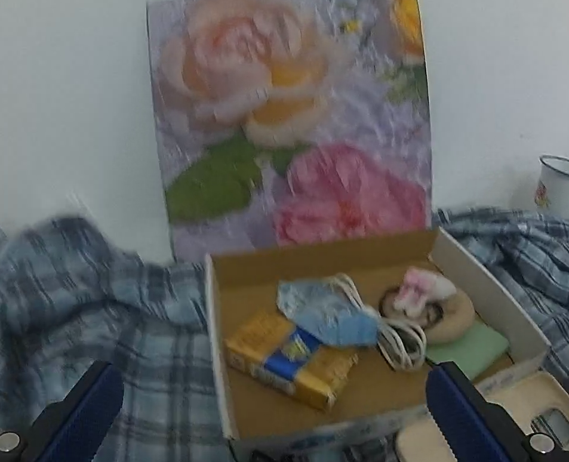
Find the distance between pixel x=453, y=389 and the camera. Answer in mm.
86 millimetres from the camera.

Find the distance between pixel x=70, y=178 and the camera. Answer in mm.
377 millimetres from the camera.

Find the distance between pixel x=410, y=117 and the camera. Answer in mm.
373 millimetres from the camera.

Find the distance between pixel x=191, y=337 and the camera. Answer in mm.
291 millimetres from the camera.

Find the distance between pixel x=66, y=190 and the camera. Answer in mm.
381 millimetres from the camera.

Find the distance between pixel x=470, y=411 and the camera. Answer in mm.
75 millimetres from the camera.

